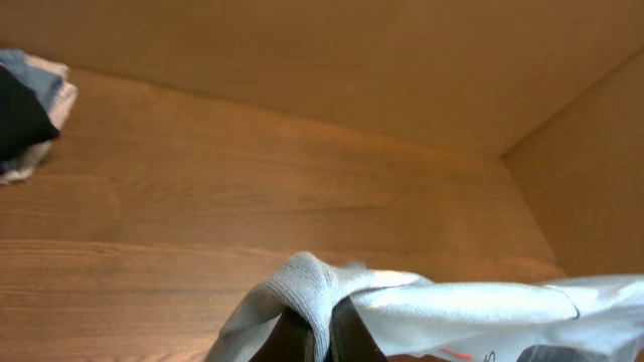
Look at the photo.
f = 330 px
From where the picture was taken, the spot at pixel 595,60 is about 82.1 cm away.
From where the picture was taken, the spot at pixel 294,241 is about 63.4 cm away.
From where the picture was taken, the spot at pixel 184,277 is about 51.7 cm away.
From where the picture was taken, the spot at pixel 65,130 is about 57.1 cm away.
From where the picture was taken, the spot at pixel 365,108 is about 84.7 cm away.
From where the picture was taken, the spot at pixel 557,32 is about 73.1 cm away.
